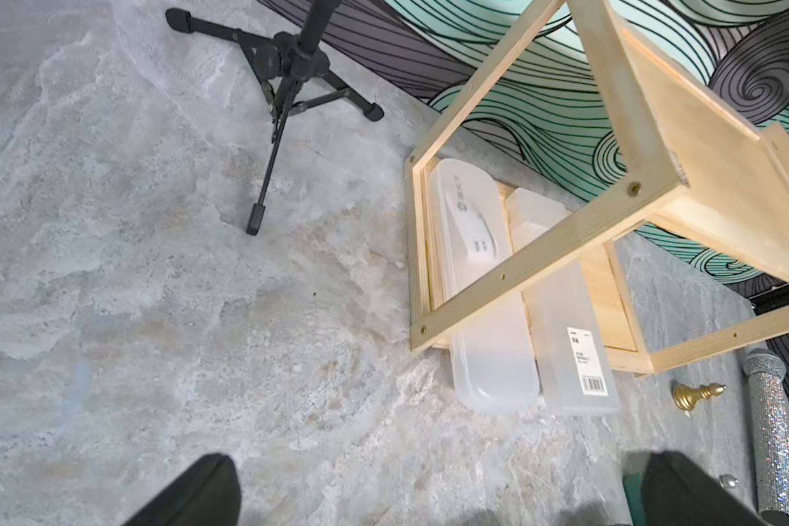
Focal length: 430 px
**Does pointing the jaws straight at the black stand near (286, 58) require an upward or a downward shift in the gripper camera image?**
up

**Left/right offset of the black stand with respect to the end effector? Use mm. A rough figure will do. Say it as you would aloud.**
one hundred eleven millimetres left

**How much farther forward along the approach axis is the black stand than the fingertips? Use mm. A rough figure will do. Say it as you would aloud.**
two hundred sixty-four millimetres

